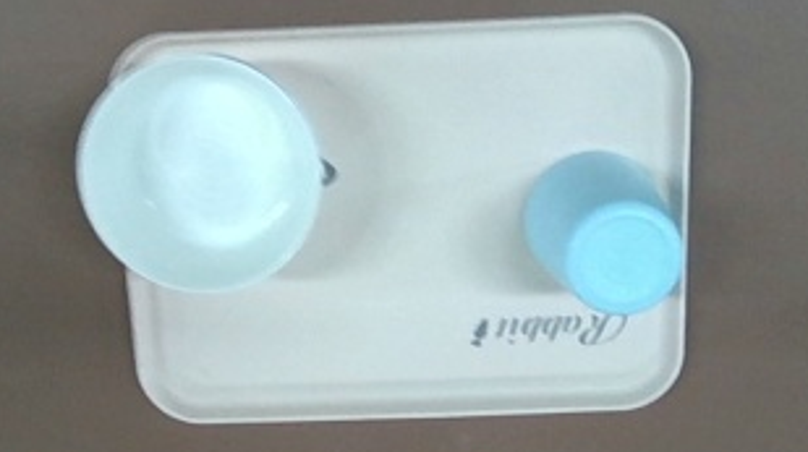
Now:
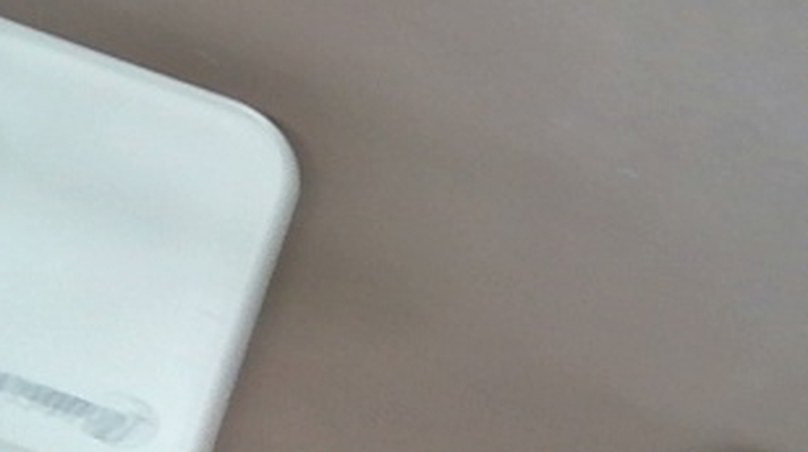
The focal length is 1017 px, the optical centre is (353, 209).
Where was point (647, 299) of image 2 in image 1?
out of view
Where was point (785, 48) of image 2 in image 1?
out of view
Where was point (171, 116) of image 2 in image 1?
[564, 50]
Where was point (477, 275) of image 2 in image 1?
out of view
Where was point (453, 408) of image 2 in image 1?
out of view
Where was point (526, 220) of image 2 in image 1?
out of view
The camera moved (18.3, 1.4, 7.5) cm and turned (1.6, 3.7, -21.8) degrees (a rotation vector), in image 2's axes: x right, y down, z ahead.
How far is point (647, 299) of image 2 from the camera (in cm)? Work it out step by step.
Match in image 1: out of view, so can't triangulate
Depth by eye ~ 47.8 cm
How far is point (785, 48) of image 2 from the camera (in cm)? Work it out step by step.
Match in image 1: out of view, so can't triangulate
Depth by eye ~ 45.4 cm
